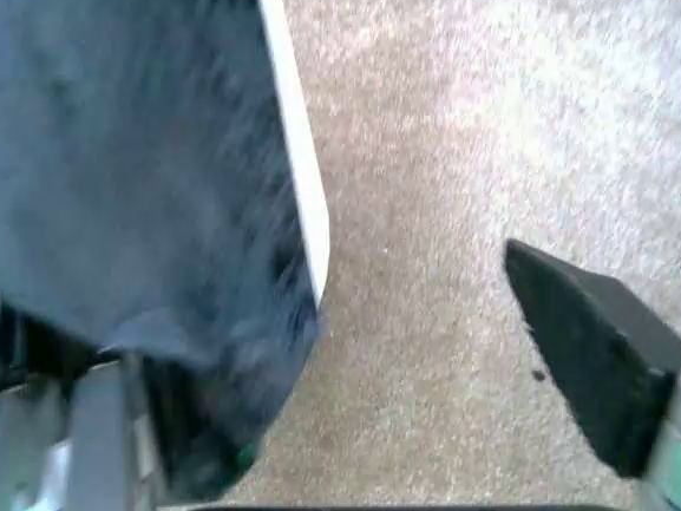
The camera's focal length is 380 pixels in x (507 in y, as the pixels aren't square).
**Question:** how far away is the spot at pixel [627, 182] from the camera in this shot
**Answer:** 0.282m

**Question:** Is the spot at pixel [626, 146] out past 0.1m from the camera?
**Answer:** yes

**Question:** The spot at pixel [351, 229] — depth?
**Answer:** 0.311m

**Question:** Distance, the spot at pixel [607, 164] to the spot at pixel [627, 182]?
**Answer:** 0.016m

